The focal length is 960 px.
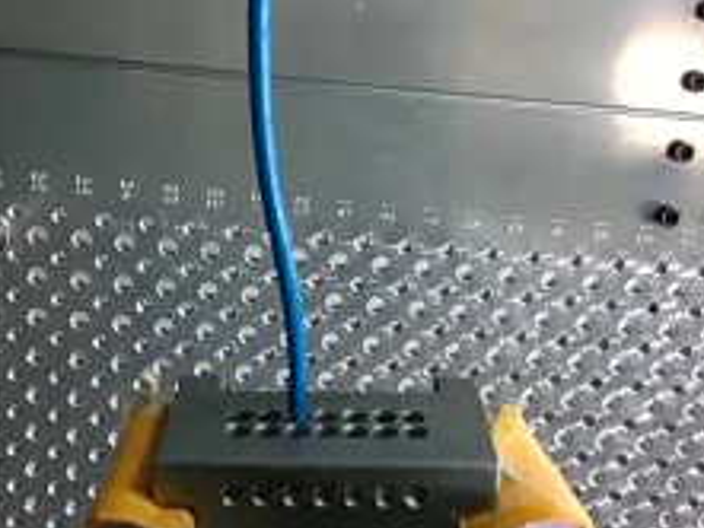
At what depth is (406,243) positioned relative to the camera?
1.479 feet

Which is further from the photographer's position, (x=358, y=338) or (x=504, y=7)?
(x=358, y=338)

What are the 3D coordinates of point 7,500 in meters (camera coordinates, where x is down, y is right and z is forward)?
(0.119, -0.173, 0.473)

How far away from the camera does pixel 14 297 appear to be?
1.467 ft

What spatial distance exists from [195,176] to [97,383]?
11.4 cm

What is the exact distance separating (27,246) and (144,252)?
5.4 centimetres

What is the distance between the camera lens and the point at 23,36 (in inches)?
16.34

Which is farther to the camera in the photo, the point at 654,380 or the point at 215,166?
the point at 654,380

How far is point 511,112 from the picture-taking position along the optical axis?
0.434 meters

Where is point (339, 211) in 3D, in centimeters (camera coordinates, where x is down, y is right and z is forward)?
(-2.4, -0.6, 44.2)

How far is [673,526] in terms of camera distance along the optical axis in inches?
19.46

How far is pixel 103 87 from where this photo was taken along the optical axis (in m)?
0.423

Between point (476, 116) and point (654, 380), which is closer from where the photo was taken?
point (476, 116)

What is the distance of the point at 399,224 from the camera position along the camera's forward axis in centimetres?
44.5

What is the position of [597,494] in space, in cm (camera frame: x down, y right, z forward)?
(11.7, 12.4, 48.7)

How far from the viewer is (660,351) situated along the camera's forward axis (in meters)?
0.468

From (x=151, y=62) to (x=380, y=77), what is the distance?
0.101 metres

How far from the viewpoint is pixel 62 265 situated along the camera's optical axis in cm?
44.3

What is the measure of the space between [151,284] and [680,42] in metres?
0.260

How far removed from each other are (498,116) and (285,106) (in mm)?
95

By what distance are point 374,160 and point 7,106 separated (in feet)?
0.540
